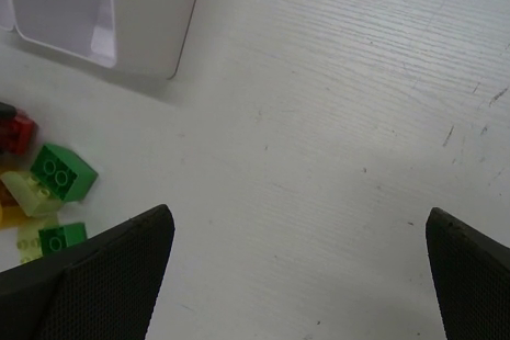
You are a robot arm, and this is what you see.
### With a gradient filter shading the upper part of the frame, which of the red lego at (12, 135) or the small green square brick at (60, 237) receives heavier shading?
[A] the red lego [B] the small green square brick
[A] the red lego

### If this photo were printed as a transparency, would the red lego at (12, 135) appear on the right or left when viewed face-down?
[A] left [B] right
[B] right

### If each object's y is its pixel distance from the top edge of the image, which is nearer zero, the small green square brick at (60, 237) or the red lego at (12, 135)?
[A] the red lego [B] the small green square brick
[A] the red lego

